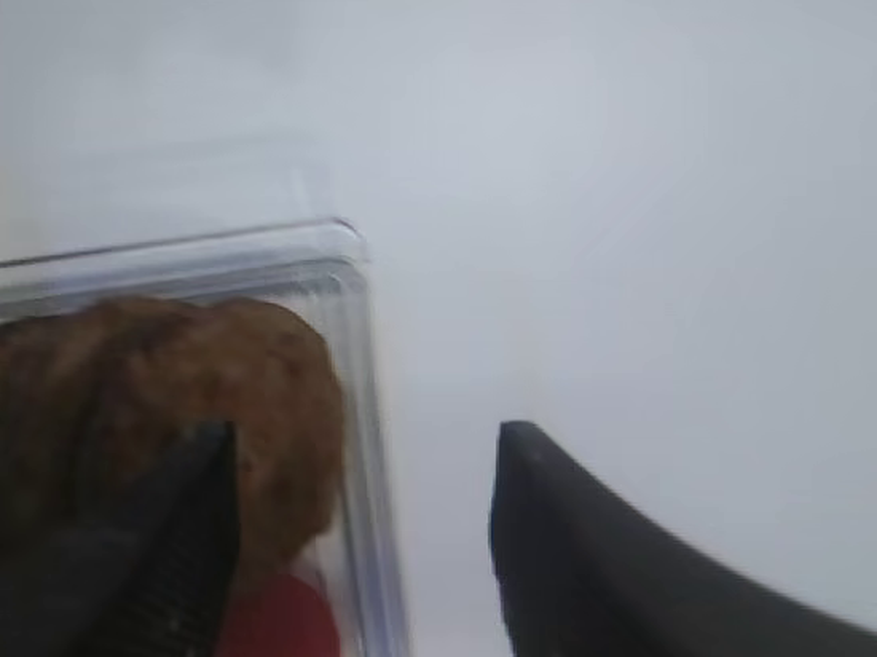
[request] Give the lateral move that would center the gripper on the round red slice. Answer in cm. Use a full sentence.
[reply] Lining my fingers up with the round red slice takes a sideways move of 2.9 centimeters left.
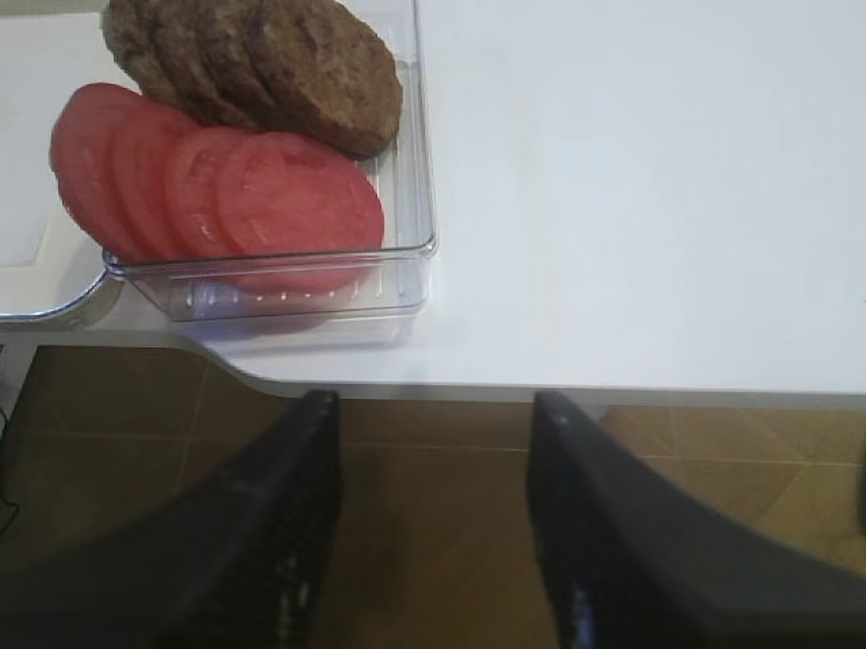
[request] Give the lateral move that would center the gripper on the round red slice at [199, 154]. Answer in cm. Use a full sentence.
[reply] Lining my fingers up with the round red slice at [199, 154] takes a sideways move of 10.3 centimeters left.
